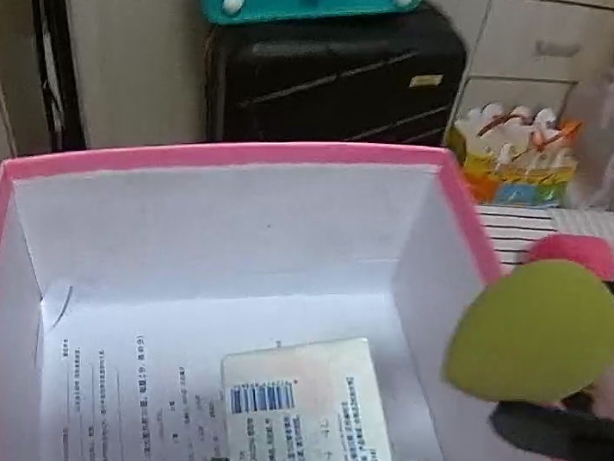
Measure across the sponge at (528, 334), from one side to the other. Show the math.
True span ≈ 3.9 cm
Edge pixels: (484, 290), (583, 389)
Span in pixels = √((583 - 484)² + (389 - 290)²) = 140 px
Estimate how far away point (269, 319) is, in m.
0.355
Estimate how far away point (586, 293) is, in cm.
16.4
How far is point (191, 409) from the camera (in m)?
0.318
